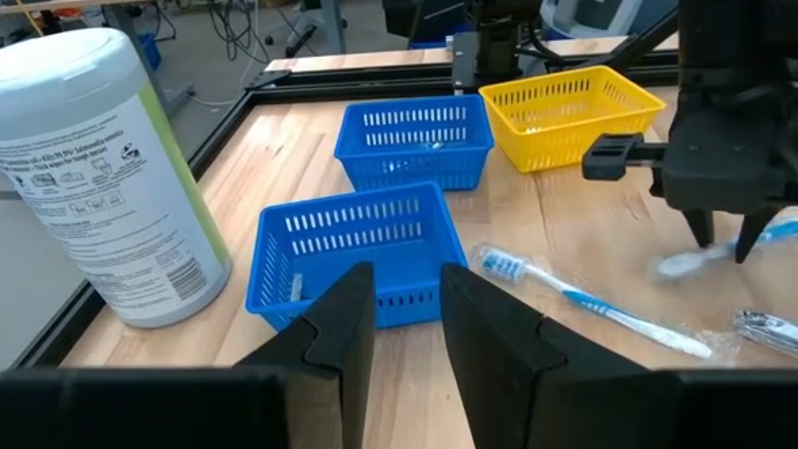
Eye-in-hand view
Operator: to reach the blue bins at pixel (359,238) do the jaws go right?
Robot: No
Operator: how far do I still have to push forward to be even with the blue bins at pixel (359,238)
Report lengths in inches. Just the number.
Robot: 10.4
